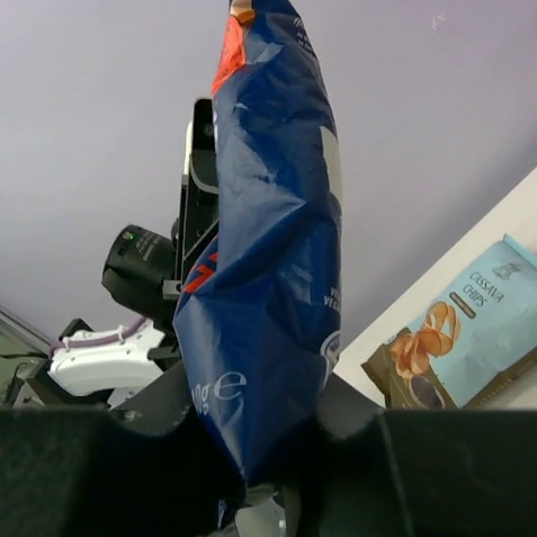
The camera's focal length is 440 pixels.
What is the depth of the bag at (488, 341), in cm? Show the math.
Physical span ≈ 12.9 cm
Edges: (448, 288), (517, 378)
Span in the image = √((517 − 448)² + (378 − 288)²) = 113 px
Depth = focal length × physical span ÷ span in the image = 440 × 12.9 ÷ 113 = 50.2 cm
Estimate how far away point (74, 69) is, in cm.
65.9
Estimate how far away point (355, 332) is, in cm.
83.3
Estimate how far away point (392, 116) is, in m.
0.708
